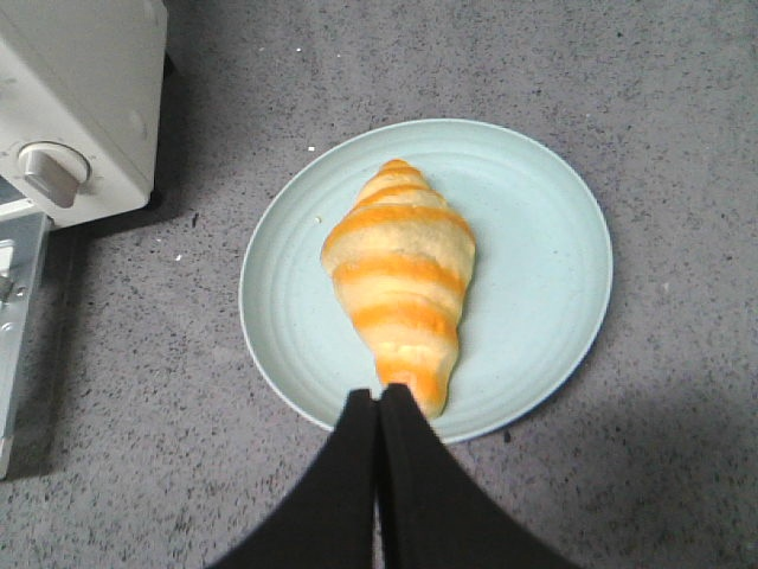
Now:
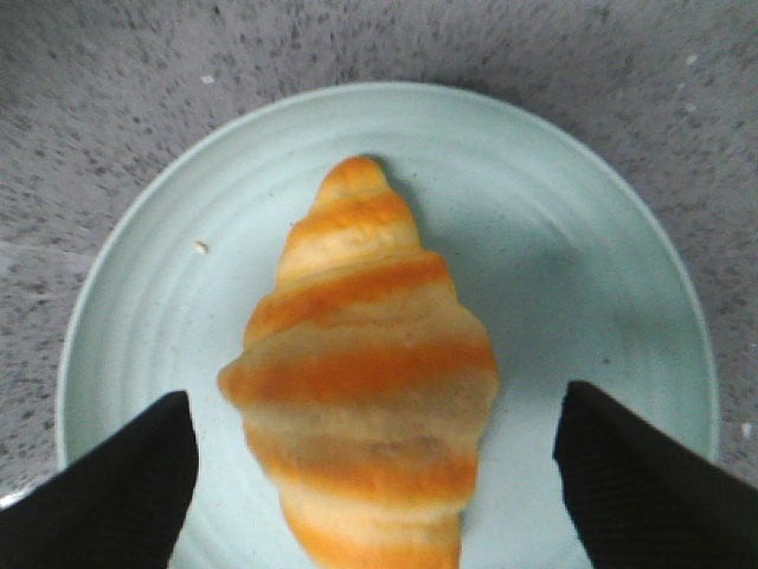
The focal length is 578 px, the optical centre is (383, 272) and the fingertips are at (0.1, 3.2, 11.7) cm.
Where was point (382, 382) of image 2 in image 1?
[396, 217]
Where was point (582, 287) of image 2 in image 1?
[536, 216]
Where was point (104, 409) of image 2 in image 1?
[262, 293]
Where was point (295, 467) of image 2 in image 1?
[353, 270]
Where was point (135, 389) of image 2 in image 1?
[279, 285]
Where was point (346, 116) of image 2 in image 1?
[392, 146]
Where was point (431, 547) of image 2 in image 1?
[428, 307]
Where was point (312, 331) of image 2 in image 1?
[363, 207]
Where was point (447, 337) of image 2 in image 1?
[434, 207]
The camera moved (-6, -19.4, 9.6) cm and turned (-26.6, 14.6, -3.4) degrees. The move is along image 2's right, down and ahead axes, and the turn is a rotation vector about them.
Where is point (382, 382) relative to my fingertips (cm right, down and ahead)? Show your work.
Same point in image 1: (396, 217)
Lens distortion: small
Without the rotation = (396, 217) rotated by (26.6, -14.6, 3.4) degrees = (245, -102)
Parallax in y = -102 - 382 = -484 px
Pixels from centre = -102 - 272 = -374 px
Depth = (focal length * move down - pixels from centre * move ahead) / parallax = (578 * (-19.4) - (-374) * 9.6) / (-484) = (-11213.2 - (-3590.4)) / (-484) = -7622.8 / (-484) = 15.7 cm
Right of the camera = (x - centre x) * depth / focal length = (382 - 383) * 15.7 / 578 = 0.0 cm
Down from the camera = (y - centre y) * depth / focal length = (382 - 272) * 15.7 / 578 = 3.0 cm
From the fingertips = (right, down, depth) - fingertips = (0.0, 3.0, 15.7) - (0.1, 3.2, 11.7) = (-0.1, -0.2, 4.0) cm
Would the fingertips close on that exact spot? no
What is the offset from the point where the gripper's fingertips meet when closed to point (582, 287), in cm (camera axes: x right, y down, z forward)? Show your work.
Same point in image 1: (536, 216)
Lens distortion: small
Without the rotation = (536, 216) rotated by (26.6, -14.6, 3.4) degrees = (407, -77)
Parallax in y = -77 - 287 = -364 px
Pixels from centre = -77 - 272 = -349 px
Depth = (focal length * move down - pixels from centre * move ahead) / parallax = (578 * (-19.4) - (-349) * 9.6) / (-364) = (-11213.2 - (-3350.4)) / (-364) = -7862.8 / (-364) = 21.6 cm
Right of the camera = (x - centre x) * depth / focal length = (582 - 383) * 21.6 / 578 = 7.4 cm
Down from the camera = (y - centre y) * depth / focal length = (287 - 272) * 21.6 / 578 = 0.6 cm
From the fingertips = (right, down, depth) - fingertips = (7.4, 0.6, 21.6) - (0.1, 3.2, 11.7) = (7.3, -2.6, 9.9) cm
Would the fingertips close on that exact spot? no
